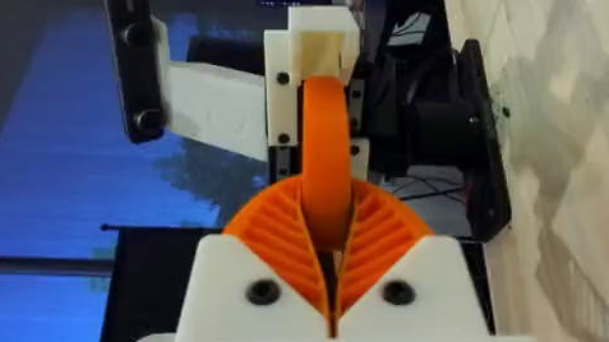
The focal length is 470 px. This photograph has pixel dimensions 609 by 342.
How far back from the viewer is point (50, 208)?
2506 mm

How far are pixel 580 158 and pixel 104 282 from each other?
246.5 centimetres

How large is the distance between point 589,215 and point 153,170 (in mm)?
2517

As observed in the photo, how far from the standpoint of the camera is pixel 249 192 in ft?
8.403

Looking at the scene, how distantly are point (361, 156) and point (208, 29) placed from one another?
8.974 feet

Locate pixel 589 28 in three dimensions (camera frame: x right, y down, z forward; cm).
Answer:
(17.7, -8.8, 28.2)

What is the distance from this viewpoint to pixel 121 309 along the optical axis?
5.987 ft

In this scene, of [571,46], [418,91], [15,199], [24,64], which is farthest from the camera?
[24,64]

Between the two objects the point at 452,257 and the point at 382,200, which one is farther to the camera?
the point at 382,200

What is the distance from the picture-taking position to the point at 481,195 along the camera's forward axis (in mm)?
422

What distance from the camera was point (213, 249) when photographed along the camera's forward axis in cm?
15.4

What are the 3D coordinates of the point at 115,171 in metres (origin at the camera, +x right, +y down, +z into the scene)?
(-1.029, 0.003, 2.580)

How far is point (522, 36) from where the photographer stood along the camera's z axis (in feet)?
1.217

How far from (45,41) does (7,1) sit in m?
0.382

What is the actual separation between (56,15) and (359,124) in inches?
121.93

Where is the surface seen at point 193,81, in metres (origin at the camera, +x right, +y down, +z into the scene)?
(-0.078, -0.064, 0.330)

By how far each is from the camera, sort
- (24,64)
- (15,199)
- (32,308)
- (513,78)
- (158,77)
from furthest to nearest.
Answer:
(24,64) → (15,199) → (32,308) → (513,78) → (158,77)

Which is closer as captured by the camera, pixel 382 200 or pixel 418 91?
pixel 382 200

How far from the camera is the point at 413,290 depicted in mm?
131

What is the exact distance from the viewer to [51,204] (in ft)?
8.236

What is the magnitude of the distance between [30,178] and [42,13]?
104.3 cm

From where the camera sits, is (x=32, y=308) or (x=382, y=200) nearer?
(x=382, y=200)

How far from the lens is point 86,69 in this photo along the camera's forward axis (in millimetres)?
2750
